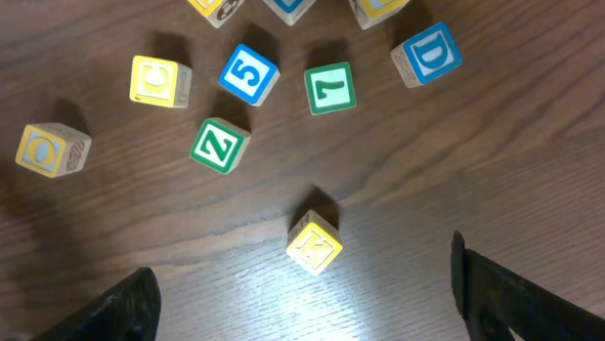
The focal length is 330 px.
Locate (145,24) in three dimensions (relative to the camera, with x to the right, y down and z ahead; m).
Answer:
(-0.117, -0.109, 0.242)

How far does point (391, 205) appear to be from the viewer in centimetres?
26.5

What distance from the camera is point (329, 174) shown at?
0.856 feet

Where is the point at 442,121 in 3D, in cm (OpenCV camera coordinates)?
(10.7, -3.8, 25.5)

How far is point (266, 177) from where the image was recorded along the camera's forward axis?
261mm

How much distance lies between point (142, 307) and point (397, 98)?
220mm

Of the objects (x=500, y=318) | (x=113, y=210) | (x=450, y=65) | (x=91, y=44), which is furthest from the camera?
(x=113, y=210)

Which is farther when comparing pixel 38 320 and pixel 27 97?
pixel 38 320

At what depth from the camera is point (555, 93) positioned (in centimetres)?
25.2

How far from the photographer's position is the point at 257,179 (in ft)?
0.857

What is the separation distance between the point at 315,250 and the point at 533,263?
7.22 inches

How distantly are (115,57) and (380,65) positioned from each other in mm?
200

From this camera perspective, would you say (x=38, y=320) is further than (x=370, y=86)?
Yes

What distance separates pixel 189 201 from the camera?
0.264 meters

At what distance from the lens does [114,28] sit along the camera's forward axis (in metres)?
0.242

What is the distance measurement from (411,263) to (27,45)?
1.128ft

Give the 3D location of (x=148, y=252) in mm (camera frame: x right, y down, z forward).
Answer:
(-126, 67, 271)

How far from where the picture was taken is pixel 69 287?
10.86 inches

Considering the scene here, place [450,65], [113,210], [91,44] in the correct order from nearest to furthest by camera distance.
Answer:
[450,65] < [91,44] < [113,210]

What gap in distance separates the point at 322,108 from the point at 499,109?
0.139 meters

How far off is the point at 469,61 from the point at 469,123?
4.6cm

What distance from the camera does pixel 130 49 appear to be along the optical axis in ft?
0.802
